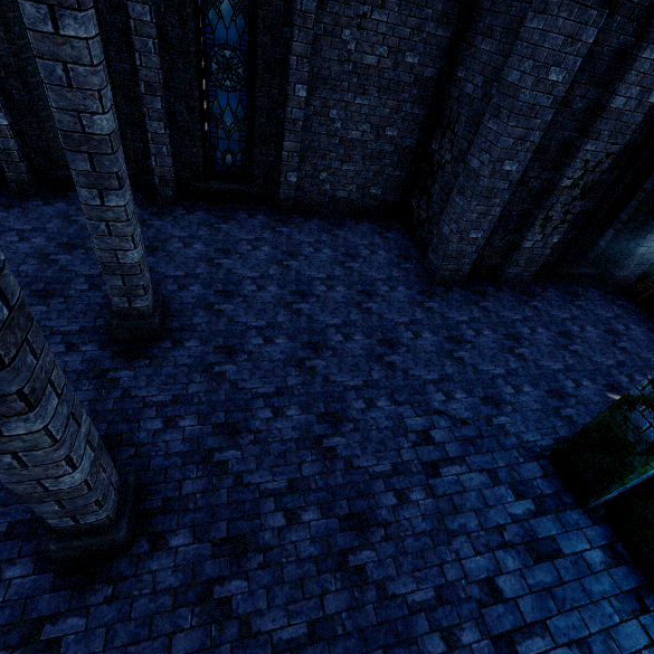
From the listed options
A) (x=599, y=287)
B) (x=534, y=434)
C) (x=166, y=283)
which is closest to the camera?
(x=534, y=434)

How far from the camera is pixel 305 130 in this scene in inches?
342

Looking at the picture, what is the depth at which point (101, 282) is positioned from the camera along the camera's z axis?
22.3 feet

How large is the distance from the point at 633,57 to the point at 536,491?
742 centimetres

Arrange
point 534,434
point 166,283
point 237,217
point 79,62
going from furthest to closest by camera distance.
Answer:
1. point 237,217
2. point 166,283
3. point 534,434
4. point 79,62

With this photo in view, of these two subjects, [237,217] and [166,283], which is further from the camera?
[237,217]

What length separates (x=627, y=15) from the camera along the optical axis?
5642 mm

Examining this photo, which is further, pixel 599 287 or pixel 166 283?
pixel 599 287

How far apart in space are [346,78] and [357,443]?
310 inches

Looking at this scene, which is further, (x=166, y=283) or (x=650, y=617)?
(x=166, y=283)

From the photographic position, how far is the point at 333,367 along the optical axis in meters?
6.28

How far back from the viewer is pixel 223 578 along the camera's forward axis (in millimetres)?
3895

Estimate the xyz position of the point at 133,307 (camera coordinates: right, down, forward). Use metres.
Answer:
(-2.93, -0.29, 5.53)

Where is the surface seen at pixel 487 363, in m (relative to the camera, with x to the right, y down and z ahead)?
(3.21, 0.74, 7.01)

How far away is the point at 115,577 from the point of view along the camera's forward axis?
12.3ft

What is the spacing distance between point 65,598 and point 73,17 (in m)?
5.42

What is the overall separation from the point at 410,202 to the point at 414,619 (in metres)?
9.39

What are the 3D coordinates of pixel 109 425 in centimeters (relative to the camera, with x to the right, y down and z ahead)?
(-291, 132, 489)

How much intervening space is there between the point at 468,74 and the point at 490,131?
201 cm

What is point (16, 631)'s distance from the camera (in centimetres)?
338

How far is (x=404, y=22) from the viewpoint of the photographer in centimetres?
758

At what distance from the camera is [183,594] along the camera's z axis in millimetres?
3752

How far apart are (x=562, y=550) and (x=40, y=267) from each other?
9.64 m
